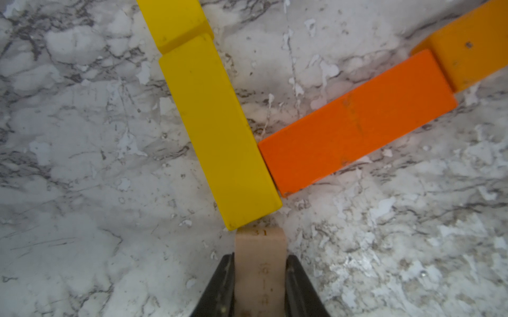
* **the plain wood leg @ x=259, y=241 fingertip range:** 0.017 meters
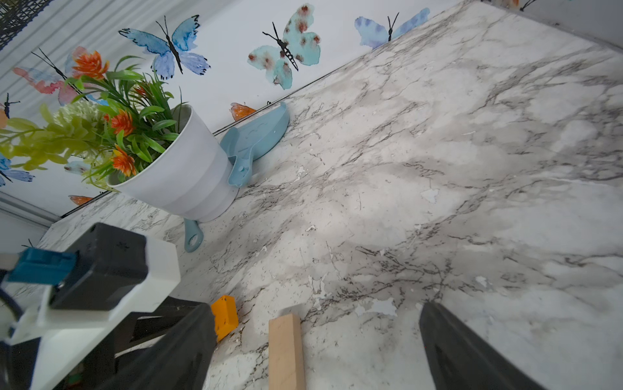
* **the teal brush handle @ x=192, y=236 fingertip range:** 0.290 meters
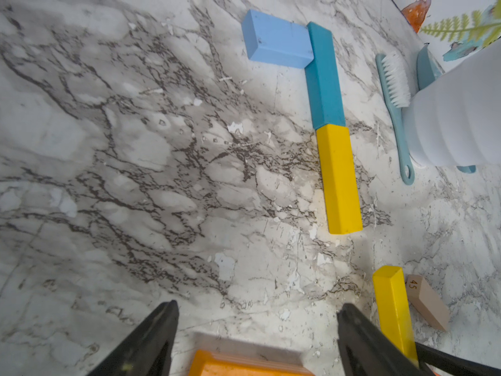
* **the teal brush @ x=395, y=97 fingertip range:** 0.293 meters
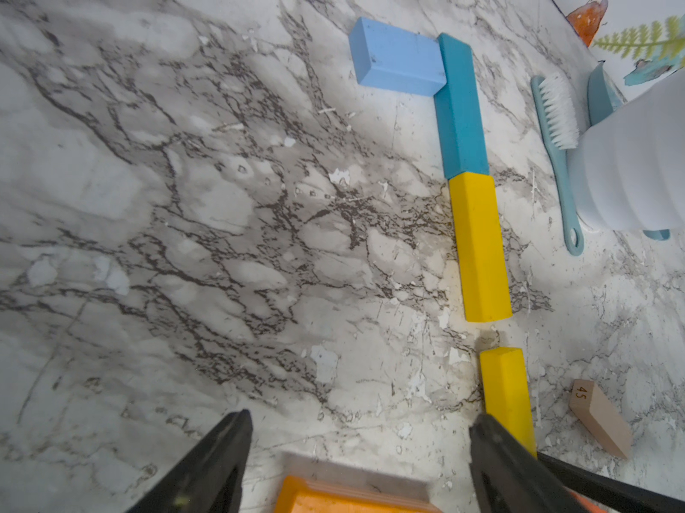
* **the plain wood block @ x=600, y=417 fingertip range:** 0.245 meters
